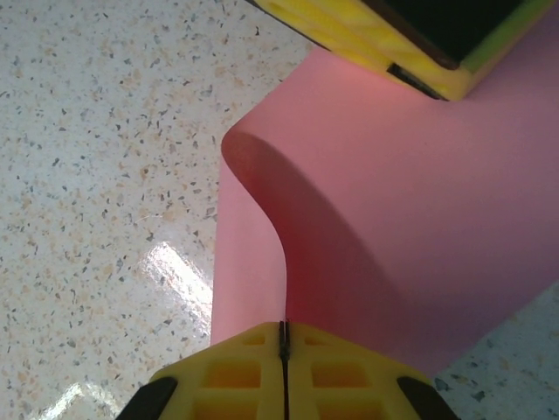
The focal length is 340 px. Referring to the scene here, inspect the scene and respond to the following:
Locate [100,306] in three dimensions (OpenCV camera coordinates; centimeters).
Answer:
(-7.3, 3.8, 13.7)

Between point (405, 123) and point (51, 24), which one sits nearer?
point (405, 123)

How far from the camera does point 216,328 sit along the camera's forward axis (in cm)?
11.9

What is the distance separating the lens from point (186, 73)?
129 millimetres

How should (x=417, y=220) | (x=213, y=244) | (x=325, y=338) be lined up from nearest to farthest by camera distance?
(x=325, y=338) → (x=417, y=220) → (x=213, y=244)

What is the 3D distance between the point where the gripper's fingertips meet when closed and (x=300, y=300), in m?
0.017

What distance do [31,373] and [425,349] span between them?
16.1cm

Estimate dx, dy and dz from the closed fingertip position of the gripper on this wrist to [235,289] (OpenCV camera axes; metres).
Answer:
(-0.016, -0.010, 0.018)

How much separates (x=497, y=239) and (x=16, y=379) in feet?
0.649

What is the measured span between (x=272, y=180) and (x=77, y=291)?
0.316ft

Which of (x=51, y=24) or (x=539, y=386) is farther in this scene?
(x=51, y=24)

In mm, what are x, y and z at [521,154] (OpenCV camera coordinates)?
(67, -17, 95)

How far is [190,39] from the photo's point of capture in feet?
0.422

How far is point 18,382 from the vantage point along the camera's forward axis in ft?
0.491

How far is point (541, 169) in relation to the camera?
0.093m

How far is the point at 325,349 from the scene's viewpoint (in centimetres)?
7.4

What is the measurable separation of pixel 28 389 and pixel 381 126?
0.180 m

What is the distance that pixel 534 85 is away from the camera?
94 mm

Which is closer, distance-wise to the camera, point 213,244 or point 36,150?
point 213,244

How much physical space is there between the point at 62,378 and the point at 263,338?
114 millimetres

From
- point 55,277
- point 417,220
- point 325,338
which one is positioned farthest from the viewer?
point 55,277

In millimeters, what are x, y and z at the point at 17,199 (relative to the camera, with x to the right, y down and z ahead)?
(-120, -6, 154)

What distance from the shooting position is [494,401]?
95mm

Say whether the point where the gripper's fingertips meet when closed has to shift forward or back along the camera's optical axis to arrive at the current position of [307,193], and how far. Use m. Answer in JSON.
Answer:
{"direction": "forward", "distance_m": 0.019}

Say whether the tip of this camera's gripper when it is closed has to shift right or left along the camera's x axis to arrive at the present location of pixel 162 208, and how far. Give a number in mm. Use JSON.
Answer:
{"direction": "left", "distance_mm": 46}

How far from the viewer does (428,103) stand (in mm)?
102

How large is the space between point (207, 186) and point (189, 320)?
1.94 inches
